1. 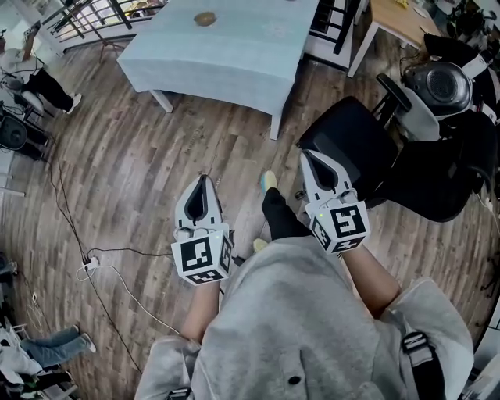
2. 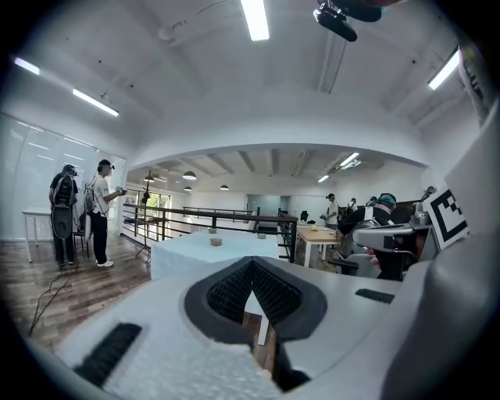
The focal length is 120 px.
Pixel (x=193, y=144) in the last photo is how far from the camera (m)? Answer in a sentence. Pixel (x=193, y=144) in the last photo is at a depth of 2.11m.
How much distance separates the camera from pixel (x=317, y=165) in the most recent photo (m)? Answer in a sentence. Pixel (x=317, y=165) in the most recent photo lies at roughly 5.52m from the camera.
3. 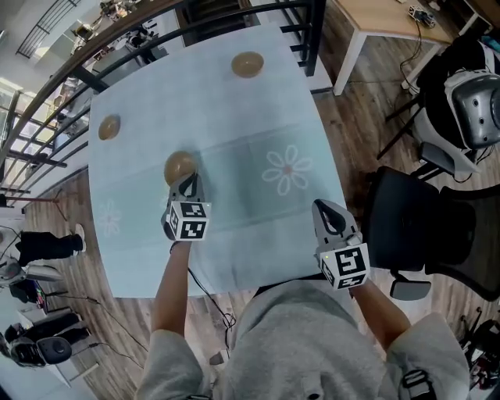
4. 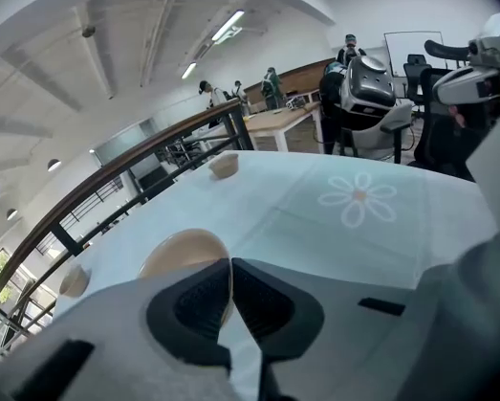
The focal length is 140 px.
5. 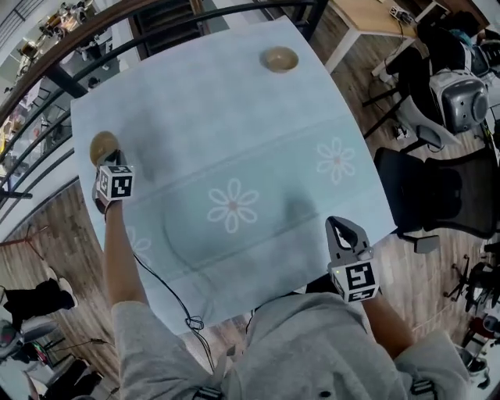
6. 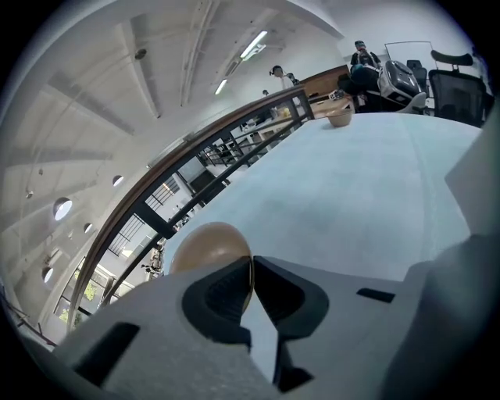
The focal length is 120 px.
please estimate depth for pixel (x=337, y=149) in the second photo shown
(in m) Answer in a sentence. The distance between the lens and pixel (x=337, y=149) in the second photo shown is 1.63m.
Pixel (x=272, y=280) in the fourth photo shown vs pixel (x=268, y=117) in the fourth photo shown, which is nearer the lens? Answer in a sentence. Of pixel (x=272, y=280) in the fourth photo shown and pixel (x=268, y=117) in the fourth photo shown, the shallower in depth is pixel (x=272, y=280) in the fourth photo shown.
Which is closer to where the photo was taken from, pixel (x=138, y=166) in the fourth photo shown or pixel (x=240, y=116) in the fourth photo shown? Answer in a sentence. Between pixel (x=138, y=166) in the fourth photo shown and pixel (x=240, y=116) in the fourth photo shown, the one closer to the camera is pixel (x=240, y=116) in the fourth photo shown.
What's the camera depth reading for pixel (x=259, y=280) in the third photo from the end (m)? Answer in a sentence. The estimated depth of pixel (x=259, y=280) in the third photo from the end from the camera is 0.07m.
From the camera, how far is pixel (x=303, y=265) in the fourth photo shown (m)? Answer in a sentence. The distance between the lens and pixel (x=303, y=265) in the fourth photo shown is 0.20m.
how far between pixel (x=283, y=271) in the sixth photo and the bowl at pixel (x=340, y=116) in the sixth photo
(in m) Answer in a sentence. Measured in 3D, the distance from pixel (x=283, y=271) in the sixth photo to the bowl at pixel (x=340, y=116) in the sixth photo is 0.58m.
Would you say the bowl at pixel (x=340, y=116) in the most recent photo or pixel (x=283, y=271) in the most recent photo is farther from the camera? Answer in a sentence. From the camera's viewpoint, the farther of the bowl at pixel (x=340, y=116) in the most recent photo and pixel (x=283, y=271) in the most recent photo is the bowl at pixel (x=340, y=116) in the most recent photo.
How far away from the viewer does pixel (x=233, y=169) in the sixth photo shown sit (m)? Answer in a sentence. Along the camera's viewing axis, pixel (x=233, y=169) in the sixth photo shown is 0.61m out.
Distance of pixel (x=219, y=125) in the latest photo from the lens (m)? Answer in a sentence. The distance from the camera to pixel (x=219, y=125) in the latest photo is 0.48m.
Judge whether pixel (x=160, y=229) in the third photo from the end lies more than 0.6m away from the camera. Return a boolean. false
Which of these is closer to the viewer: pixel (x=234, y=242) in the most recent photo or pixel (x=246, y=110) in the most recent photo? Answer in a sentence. Comparing pixel (x=234, y=242) in the most recent photo with pixel (x=246, y=110) in the most recent photo, the nearer to the camera is pixel (x=234, y=242) in the most recent photo.
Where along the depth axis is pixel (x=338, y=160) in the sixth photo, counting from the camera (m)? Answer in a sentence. Relative to the camera, pixel (x=338, y=160) in the sixth photo sits at a depth of 0.25m.
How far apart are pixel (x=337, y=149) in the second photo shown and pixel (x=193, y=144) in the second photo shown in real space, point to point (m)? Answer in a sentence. Taking depth into account, pixel (x=337, y=149) in the second photo shown and pixel (x=193, y=144) in the second photo shown are 2.66m apart.
